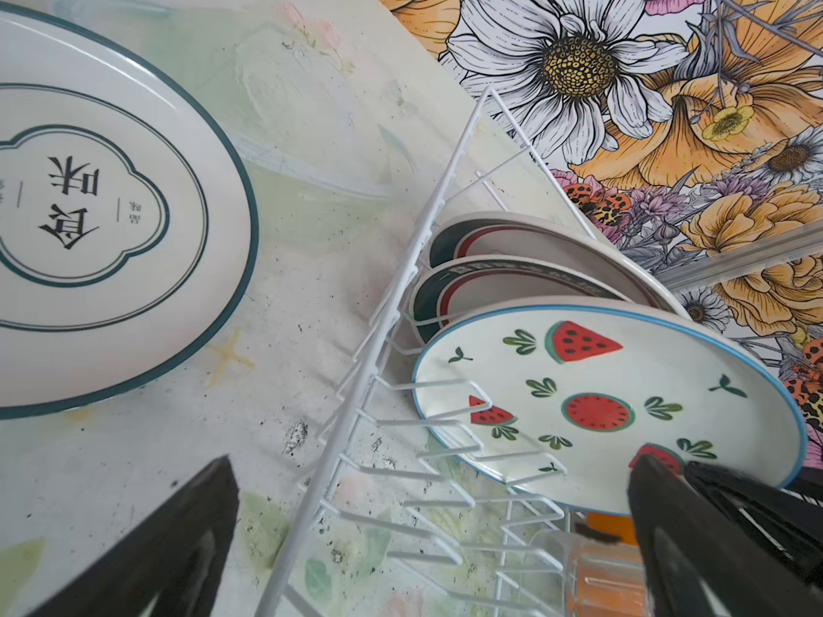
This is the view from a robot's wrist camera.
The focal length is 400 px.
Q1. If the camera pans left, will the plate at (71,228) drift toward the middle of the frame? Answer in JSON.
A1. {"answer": "yes"}

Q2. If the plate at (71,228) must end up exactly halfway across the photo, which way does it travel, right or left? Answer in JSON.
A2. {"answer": "right"}

